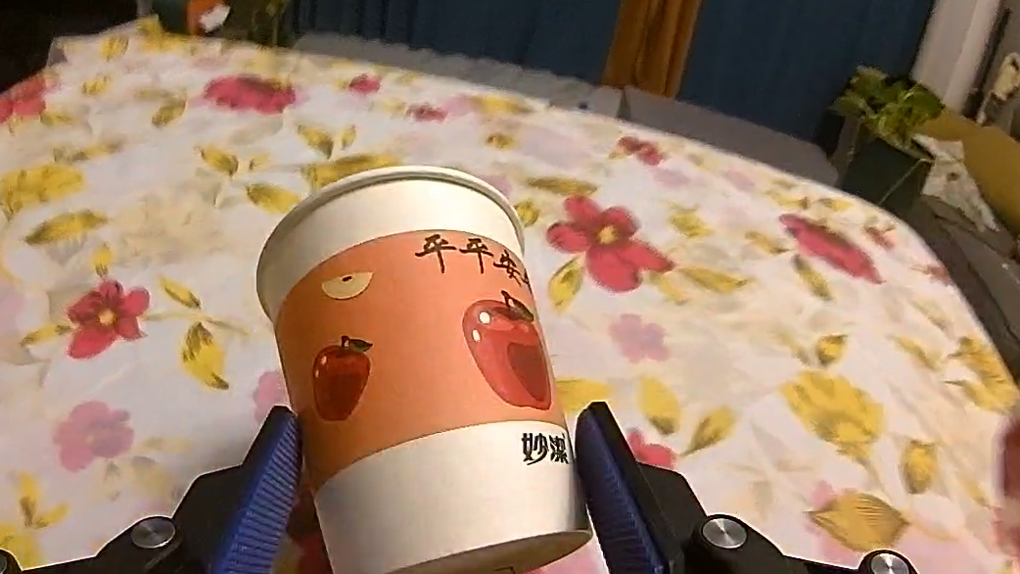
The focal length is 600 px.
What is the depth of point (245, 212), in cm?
28.6
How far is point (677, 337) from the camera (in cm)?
25.4
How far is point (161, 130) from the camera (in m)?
0.35
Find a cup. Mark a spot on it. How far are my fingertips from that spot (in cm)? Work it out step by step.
Where the fingertips would meet: at (438, 430), depth ≈ 13.1 cm
Cup: at (394, 292), depth ≈ 11.1 cm
Ahead = object depth − fingertip depth = 11.1 − 13.1 = -2.0 cm
Right of the fingertips ≈ -0.8 cm
Down from the fingertips ≈ -3.1 cm
Distance = √(ahead² + right² + down²) = √((-2.0)² + (-0.8)² + (-3.1)²) = 3.8 cm
